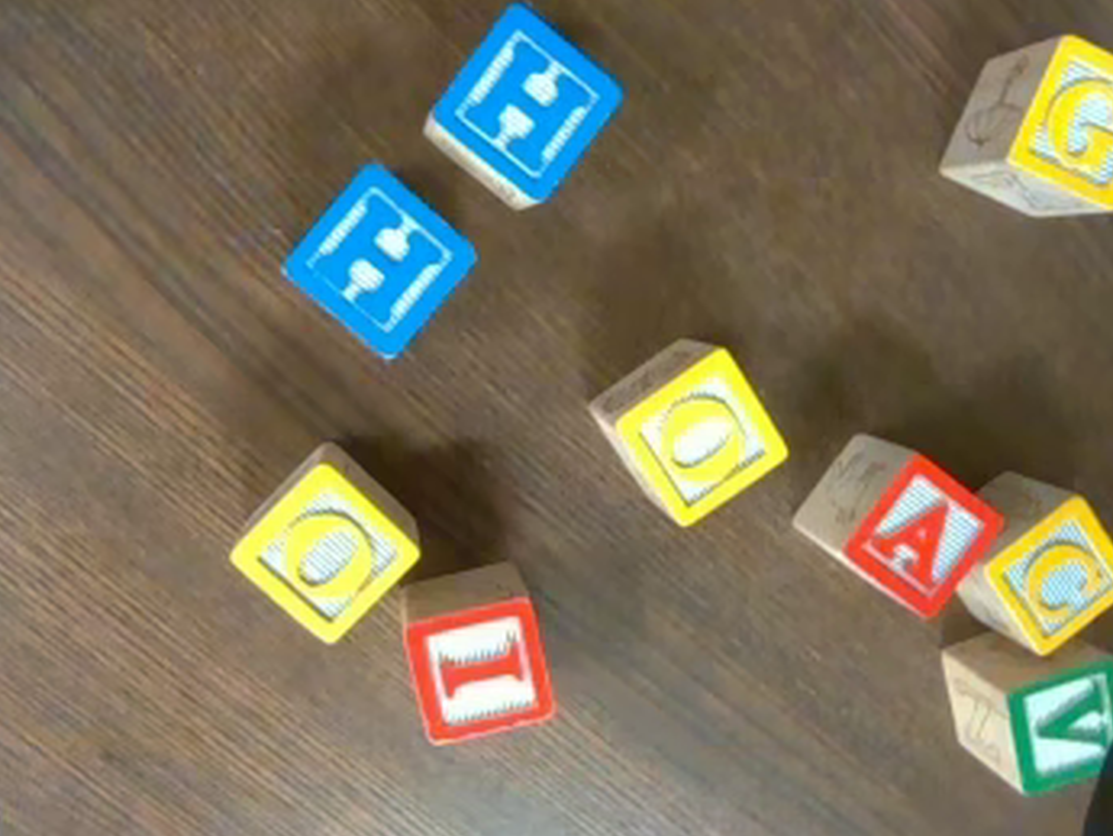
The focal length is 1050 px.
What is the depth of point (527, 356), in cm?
25.8
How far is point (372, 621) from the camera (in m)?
0.26
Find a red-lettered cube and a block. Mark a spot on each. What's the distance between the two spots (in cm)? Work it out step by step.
Red-lettered cube: at (475, 640), depth ~ 23.6 cm
Block: at (330, 540), depth ~ 22.9 cm
Offset across the image ~ 3.9 cm
Depth offset = 23.6 - 22.9 = 0.7 cm
Straight-line distance = sqrt(offset across the image**2 + depth offset**2) = sqrt(3.9**2 + 0.7**2) = 4.0 cm
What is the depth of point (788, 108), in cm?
25.6
